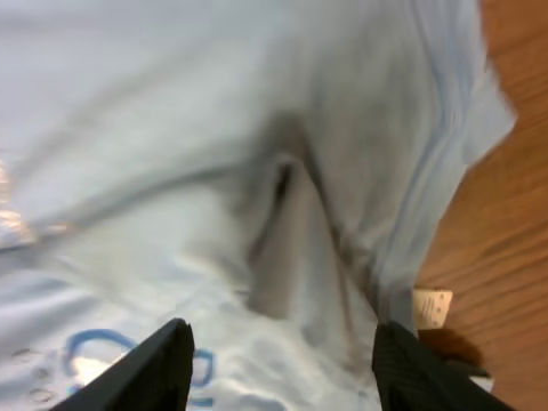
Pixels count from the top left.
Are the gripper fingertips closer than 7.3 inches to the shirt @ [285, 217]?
Yes
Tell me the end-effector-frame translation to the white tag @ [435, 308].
Right: 3.4 inches; down: 2.7 inches; forward: 3.6 inches
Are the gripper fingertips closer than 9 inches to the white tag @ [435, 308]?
Yes
